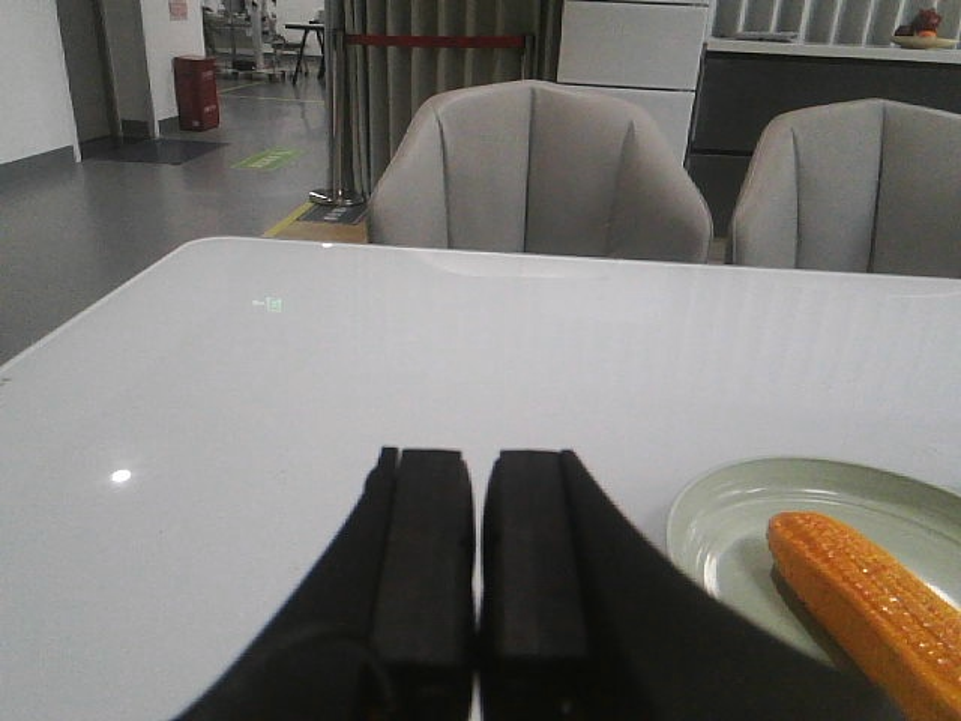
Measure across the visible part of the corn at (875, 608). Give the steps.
Physical size: about 4.3 cm
Edges: (840, 643), (911, 574)
Apparent size = sqrt((911 - 840)^2 + (643 - 574)^2) = 99 px
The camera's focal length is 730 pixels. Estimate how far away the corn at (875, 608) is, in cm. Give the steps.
Depth = focal length * physical size / apparent size = 730 * 4.3 / 99 = 31.7 cm
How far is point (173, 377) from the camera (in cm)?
55.7
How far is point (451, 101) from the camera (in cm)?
109.7
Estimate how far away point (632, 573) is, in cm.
8.0
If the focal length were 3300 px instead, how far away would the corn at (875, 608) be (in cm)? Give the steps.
Depth = focal length * physical size / apparent size = 3300 * 4.3 / 99 = 143.3 cm
